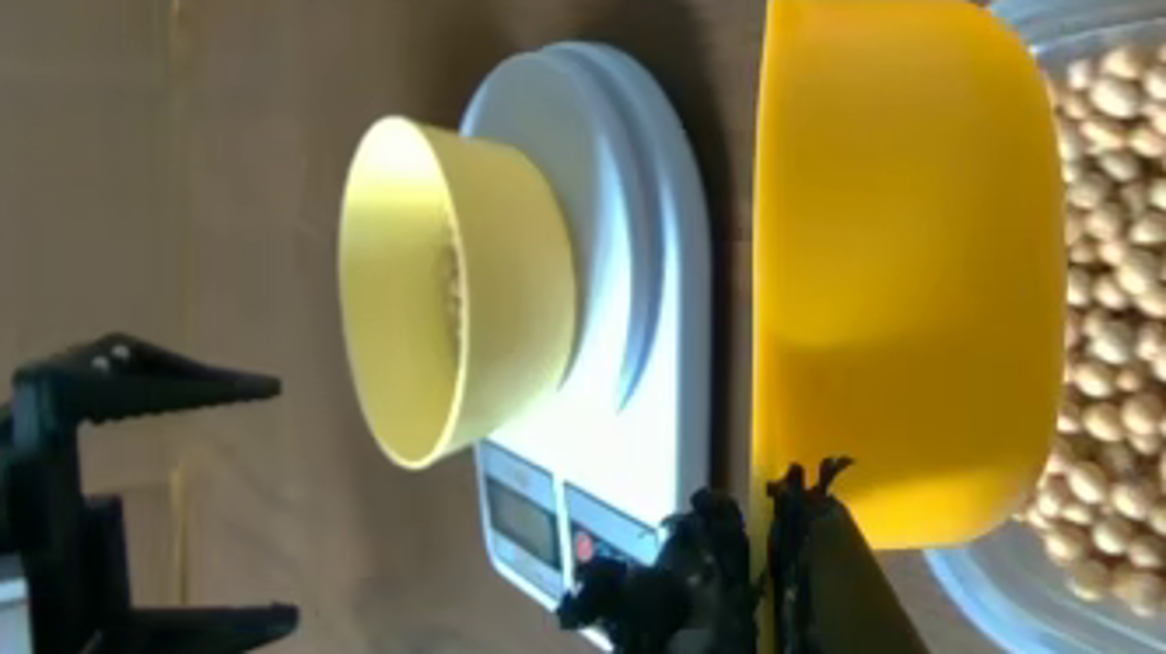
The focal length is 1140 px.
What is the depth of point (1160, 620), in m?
0.181
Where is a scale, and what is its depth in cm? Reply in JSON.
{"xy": [593, 463], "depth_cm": 40.6}
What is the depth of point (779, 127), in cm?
11.5
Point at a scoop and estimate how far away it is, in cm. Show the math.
Location: (905, 141)
Edge pixels: (754, 269), (1062, 269)
Apparent span = 1062 - 754 = 308 px
Physical span ≈ 3.2 cm
Depth = focal length * physical span / apparent span = 1140 * 3.2 / 308 = 11.8 cm
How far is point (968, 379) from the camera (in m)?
0.113
